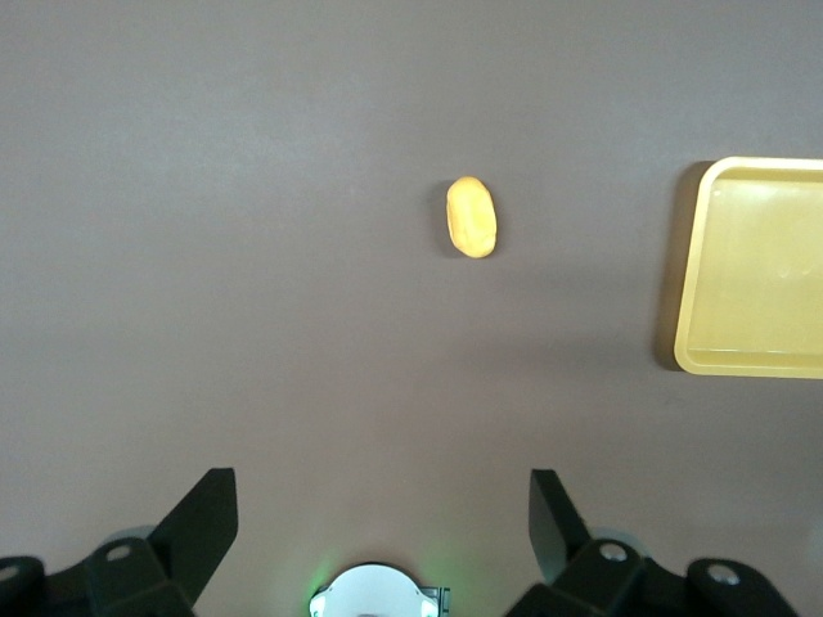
What sign is the tray near (760, 284)'s horizontal offset from centre if rightward counts as positive, positive or negative?
=> positive
Which side should I shove the tray near (760, 284) from, right or left, so it slides out of the frame across the more distant side edge?
=> right
